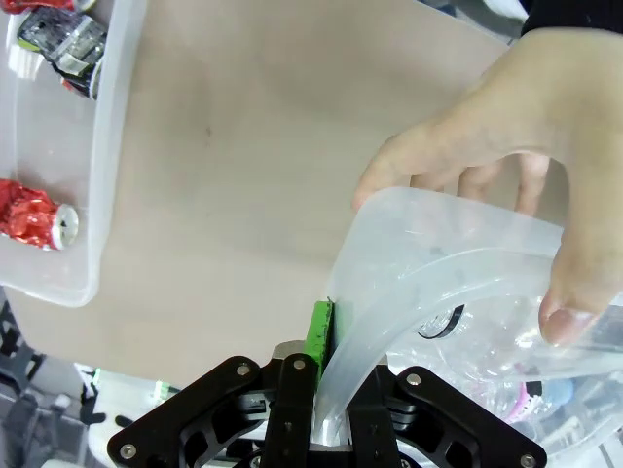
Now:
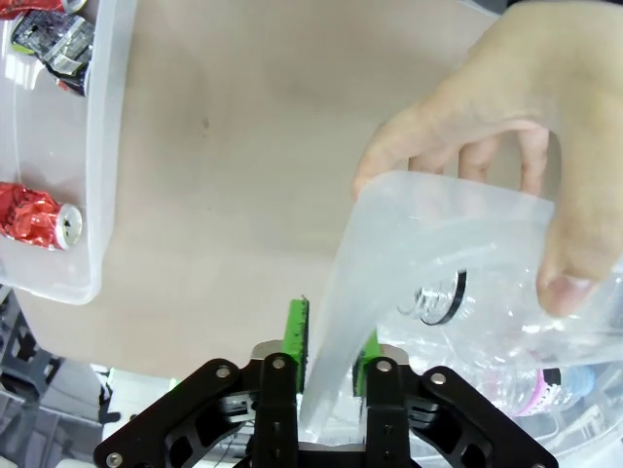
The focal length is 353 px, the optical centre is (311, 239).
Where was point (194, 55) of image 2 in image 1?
[201, 61]
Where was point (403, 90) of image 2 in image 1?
[405, 107]
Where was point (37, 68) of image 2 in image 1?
[39, 61]
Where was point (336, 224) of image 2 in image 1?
[332, 235]
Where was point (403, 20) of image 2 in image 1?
[409, 39]
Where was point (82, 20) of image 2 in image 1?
[89, 20]
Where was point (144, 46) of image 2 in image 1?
[151, 49]
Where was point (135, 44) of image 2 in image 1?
[143, 47]
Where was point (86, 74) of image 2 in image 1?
[92, 75]
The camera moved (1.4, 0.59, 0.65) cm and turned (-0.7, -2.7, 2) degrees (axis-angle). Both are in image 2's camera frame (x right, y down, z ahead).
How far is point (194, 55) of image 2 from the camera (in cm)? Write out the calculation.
Same point in image 1: (201, 61)
Lens distortion: too large to triangulate
Depth ≈ 27.1 cm
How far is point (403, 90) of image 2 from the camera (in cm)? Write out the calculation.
Same point in image 1: (405, 107)
Lens distortion: too large to triangulate
Depth ≈ 30.2 cm
